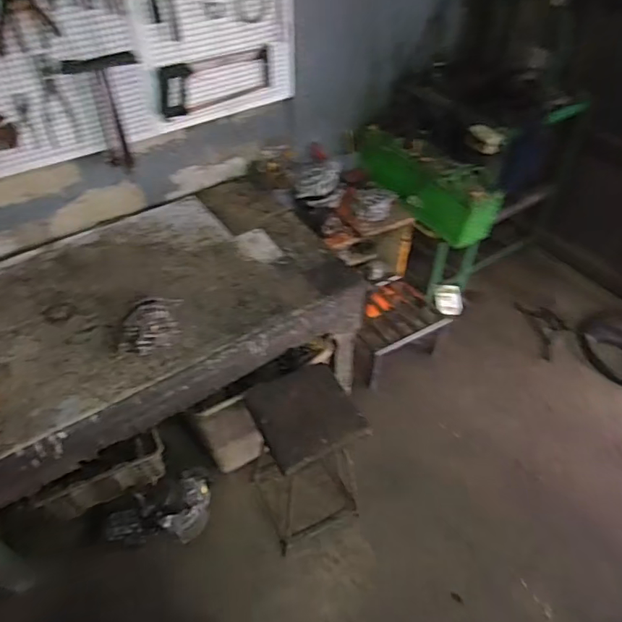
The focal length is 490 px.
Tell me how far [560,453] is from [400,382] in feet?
2.01

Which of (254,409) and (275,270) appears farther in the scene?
(275,270)

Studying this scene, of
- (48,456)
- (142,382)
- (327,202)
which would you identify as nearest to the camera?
(48,456)

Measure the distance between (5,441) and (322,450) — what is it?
73.6 centimetres

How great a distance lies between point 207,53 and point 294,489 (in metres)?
1.39

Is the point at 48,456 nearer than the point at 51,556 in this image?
Yes

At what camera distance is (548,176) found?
7.752 ft

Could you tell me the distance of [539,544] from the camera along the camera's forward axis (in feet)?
5.01

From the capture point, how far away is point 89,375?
1204 mm

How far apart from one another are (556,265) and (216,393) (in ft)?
6.42

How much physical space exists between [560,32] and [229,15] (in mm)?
1187

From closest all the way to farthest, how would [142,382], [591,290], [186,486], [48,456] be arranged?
[48,456], [142,382], [186,486], [591,290]

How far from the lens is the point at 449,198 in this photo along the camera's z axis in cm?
183.5

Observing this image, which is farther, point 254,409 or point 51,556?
point 51,556

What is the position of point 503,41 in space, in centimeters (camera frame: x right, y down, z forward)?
(91.1, -127.8, 232.8)

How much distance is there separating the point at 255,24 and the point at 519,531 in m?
1.80

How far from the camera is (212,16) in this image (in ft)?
4.78

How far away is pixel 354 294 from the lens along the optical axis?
4.909 ft

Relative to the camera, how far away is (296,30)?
169.9 centimetres

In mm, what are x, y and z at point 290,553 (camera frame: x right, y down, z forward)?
(-62, 726, 1469)

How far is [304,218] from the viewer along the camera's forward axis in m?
1.75

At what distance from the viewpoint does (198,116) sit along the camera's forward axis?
1642mm

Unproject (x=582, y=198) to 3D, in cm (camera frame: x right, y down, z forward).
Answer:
(128.2, -53.1, 231.7)
